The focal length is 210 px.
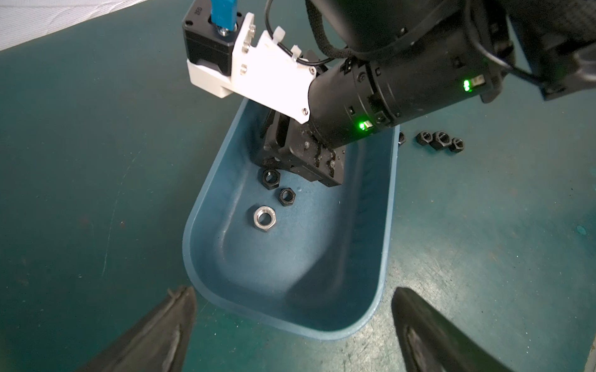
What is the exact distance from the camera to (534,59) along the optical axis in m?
0.09

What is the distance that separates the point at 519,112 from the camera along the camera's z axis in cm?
35.5

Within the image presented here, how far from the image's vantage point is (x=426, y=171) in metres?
0.29

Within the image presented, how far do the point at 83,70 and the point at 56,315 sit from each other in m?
0.27

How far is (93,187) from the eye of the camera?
0.719 ft

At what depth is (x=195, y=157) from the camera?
0.809ft

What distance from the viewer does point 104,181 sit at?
0.732ft

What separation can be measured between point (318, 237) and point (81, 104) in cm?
32.1

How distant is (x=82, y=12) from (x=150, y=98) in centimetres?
17.1

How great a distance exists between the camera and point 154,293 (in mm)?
198

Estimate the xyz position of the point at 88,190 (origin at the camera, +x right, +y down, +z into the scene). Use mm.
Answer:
(-222, 5, 218)

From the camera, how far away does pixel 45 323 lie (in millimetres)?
179

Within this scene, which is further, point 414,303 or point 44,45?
point 44,45

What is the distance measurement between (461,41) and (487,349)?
28.5 cm

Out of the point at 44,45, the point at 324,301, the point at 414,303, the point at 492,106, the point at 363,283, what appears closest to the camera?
the point at 414,303

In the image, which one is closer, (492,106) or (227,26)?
(227,26)

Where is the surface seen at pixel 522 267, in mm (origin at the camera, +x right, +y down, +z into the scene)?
(272, 92, 263)
